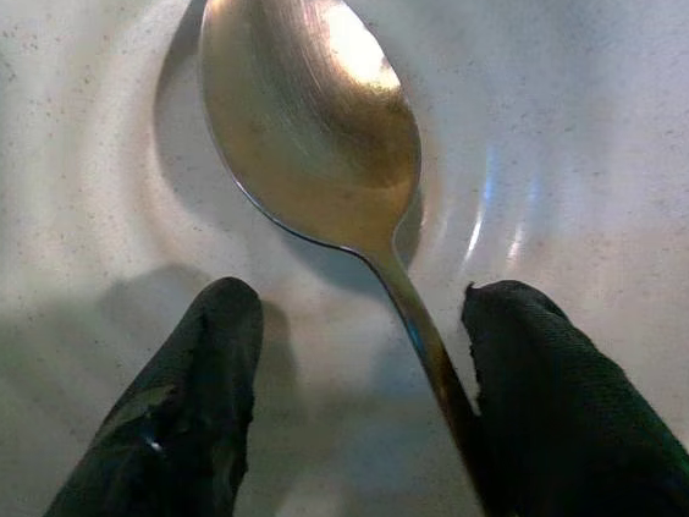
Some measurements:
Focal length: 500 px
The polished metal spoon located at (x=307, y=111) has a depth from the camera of 103 millimeters.
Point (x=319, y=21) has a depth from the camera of 104 millimeters.
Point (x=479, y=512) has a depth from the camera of 91 millimeters.
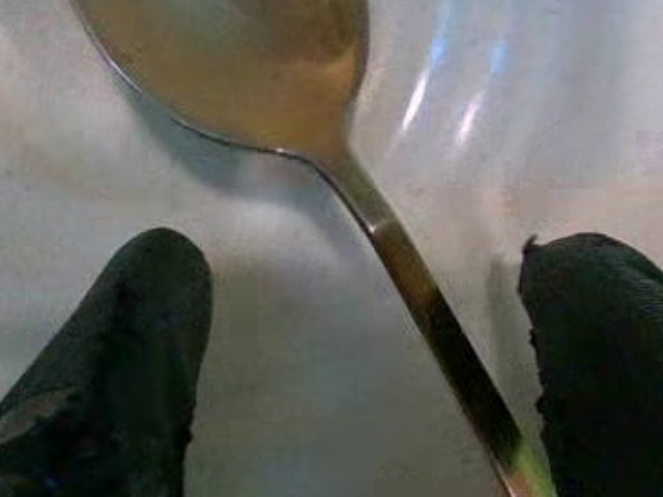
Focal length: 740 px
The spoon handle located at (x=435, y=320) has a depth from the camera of 103 millimeters.
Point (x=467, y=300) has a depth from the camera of 110 millimeters.
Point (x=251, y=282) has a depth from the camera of 113 millimeters.
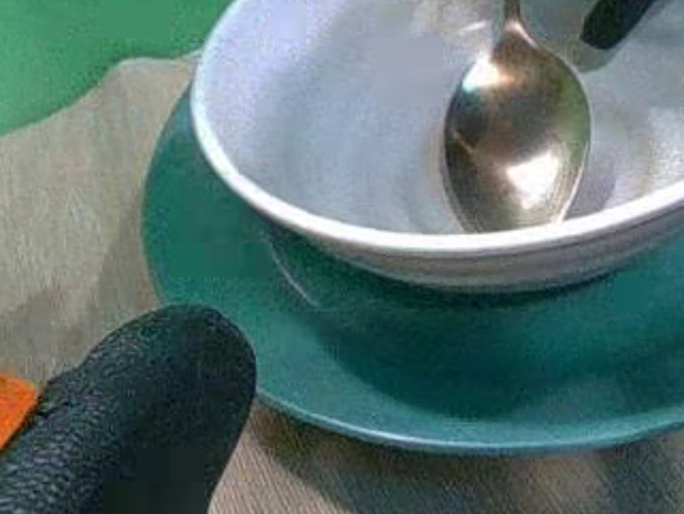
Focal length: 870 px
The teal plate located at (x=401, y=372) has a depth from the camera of 194 millimeters.
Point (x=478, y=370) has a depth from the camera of 193 millimeters.
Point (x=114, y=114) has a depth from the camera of 343 millimeters.
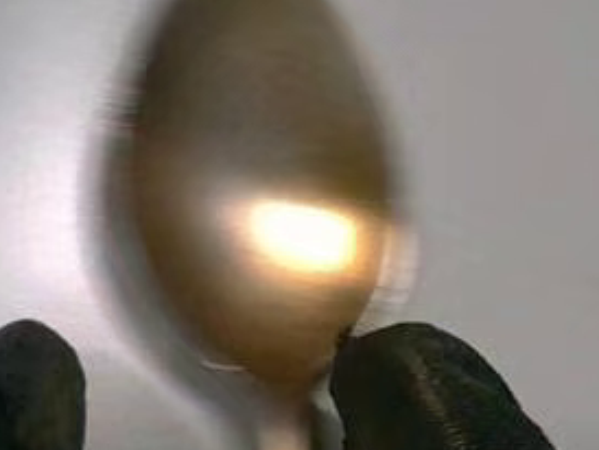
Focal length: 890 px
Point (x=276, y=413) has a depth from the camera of 108 millimeters.
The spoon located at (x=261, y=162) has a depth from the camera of 115 millimeters.
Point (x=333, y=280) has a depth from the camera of 115 millimeters.
